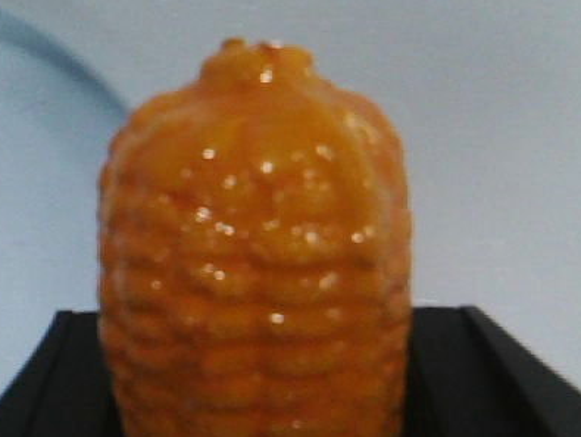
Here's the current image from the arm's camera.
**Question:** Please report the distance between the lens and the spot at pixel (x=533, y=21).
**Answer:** ~20.7 cm

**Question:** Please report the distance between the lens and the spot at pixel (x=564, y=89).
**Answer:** ~20.9 cm

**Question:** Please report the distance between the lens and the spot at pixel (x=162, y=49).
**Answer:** ~21.2 cm

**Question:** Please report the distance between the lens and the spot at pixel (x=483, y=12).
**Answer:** ~20.7 cm

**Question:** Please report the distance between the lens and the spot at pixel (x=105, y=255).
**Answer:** ~8.9 cm

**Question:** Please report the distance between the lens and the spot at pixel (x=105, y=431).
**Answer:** ~8.7 cm

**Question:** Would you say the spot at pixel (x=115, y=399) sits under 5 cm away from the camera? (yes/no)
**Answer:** No

